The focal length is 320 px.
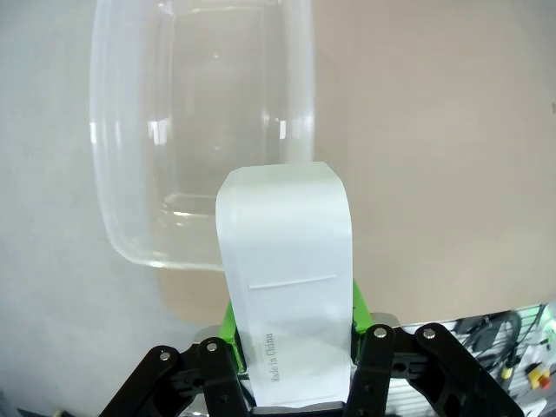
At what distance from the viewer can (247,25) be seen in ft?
1.07

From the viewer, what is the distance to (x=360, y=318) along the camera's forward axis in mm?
117

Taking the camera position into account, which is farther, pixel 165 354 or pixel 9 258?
pixel 9 258

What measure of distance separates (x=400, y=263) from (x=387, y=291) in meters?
0.05

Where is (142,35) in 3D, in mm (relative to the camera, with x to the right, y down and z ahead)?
(-161, -210, 307)

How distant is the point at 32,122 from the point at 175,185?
55.73 inches

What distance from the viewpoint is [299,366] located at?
0.403ft

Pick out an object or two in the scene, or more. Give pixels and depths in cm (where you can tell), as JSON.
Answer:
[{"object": "clear plastic tub", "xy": [131, 174]}, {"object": "bare white clock", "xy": [287, 287], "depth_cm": 11.0}]

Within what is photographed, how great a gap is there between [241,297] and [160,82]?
334mm

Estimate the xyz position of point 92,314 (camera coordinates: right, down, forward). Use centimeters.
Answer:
(-106.4, 58.7, 152.3)

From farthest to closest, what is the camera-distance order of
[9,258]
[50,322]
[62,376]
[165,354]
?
[62,376]
[50,322]
[9,258]
[165,354]

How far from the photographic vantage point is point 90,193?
1.30 m

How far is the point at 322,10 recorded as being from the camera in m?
0.32

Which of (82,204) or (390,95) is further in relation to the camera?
(82,204)

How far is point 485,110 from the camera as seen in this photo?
13.51 inches

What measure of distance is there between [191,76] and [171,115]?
5.4 cm

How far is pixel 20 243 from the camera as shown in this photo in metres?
1.40

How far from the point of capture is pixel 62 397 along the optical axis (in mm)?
1865
